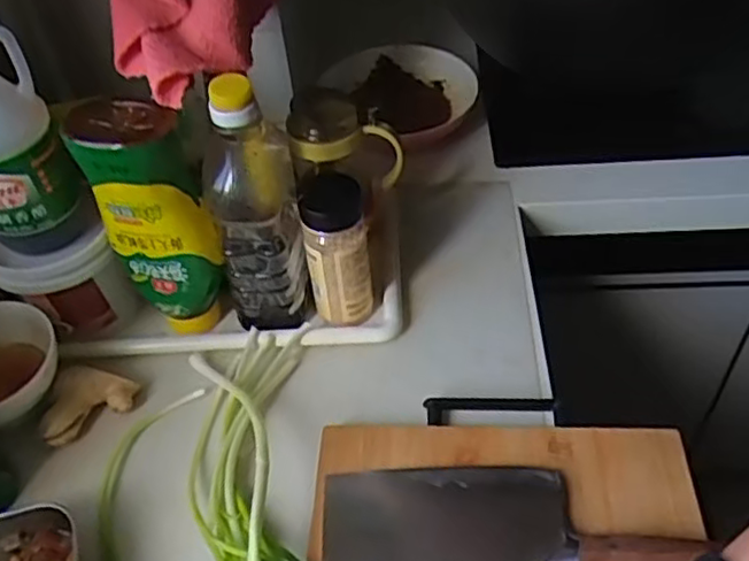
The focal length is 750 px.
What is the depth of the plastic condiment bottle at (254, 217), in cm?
66.3
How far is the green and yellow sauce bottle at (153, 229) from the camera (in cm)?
66.6
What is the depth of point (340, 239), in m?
0.669
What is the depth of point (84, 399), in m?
0.656
